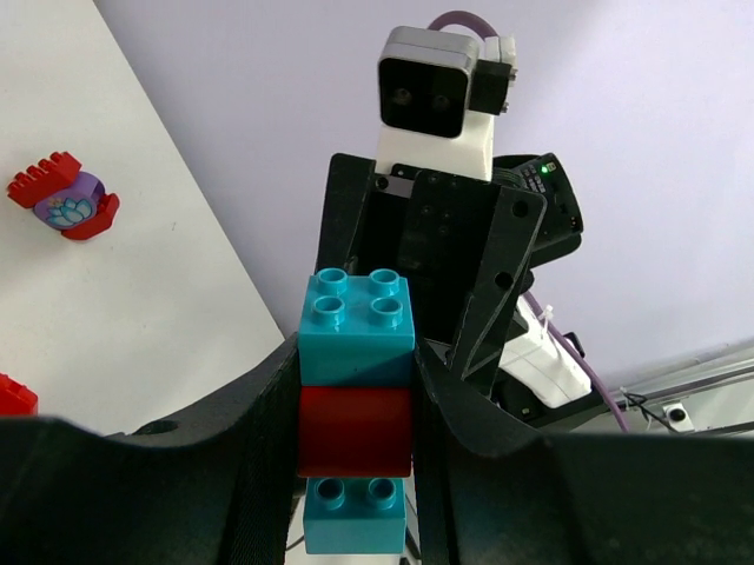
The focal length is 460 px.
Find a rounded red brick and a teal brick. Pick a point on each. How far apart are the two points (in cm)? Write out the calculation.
Rounded red brick: at (354, 430), depth ~ 12.2 cm
Teal brick: at (354, 512), depth ~ 13.2 cm
Offset in the image plane ~ 2.7 cm
Depth offset = 13.2 - 12.2 = 1.0 cm
Distance = sqrt(offset in the image plane**2 + depth offset**2) = sqrt(2.7**2 + 1.0**2) = 2.9 cm
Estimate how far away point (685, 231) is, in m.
0.75
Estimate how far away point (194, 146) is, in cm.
76.8
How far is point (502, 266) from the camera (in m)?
0.19
